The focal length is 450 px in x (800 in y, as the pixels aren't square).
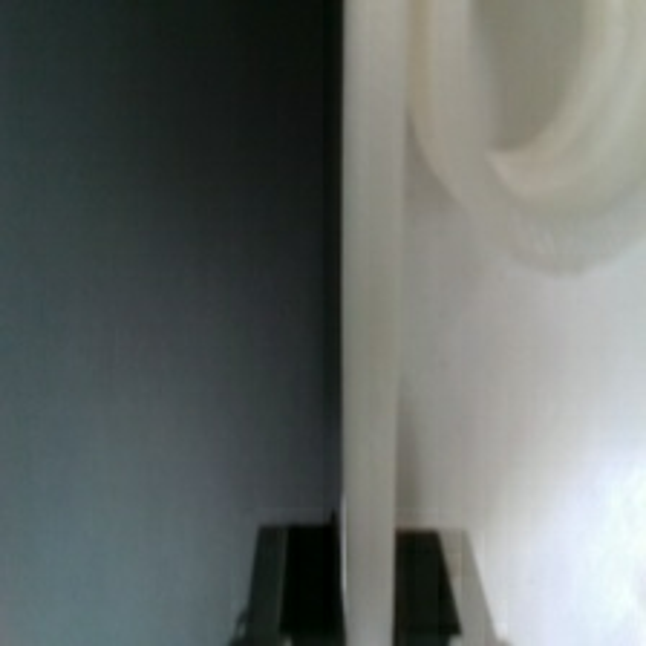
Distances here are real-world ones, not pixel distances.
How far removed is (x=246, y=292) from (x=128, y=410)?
1.29 inches

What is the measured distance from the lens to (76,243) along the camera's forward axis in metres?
0.100

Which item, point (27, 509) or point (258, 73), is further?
point (27, 509)

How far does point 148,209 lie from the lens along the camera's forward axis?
3.84 inches

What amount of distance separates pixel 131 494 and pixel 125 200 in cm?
4.0

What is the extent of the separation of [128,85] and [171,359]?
0.034 metres

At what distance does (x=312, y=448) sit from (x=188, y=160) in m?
0.042

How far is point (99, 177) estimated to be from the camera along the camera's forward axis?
0.318ft

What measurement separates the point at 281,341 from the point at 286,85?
0.031m

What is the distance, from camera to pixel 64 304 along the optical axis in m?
0.102

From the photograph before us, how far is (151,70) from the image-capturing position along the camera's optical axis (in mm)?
93

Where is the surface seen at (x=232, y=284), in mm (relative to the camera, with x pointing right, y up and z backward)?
(-21, 4, -99)

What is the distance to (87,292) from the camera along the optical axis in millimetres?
102

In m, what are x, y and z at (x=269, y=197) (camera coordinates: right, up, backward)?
(-0.012, 0.014, -0.095)

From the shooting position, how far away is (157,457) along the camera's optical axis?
0.351 ft

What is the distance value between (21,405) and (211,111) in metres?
0.061

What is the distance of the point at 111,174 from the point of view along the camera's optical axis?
0.317 feet

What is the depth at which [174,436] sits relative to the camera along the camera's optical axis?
0.347ft

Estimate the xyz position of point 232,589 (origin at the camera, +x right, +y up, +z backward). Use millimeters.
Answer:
(-23, -37, -111)
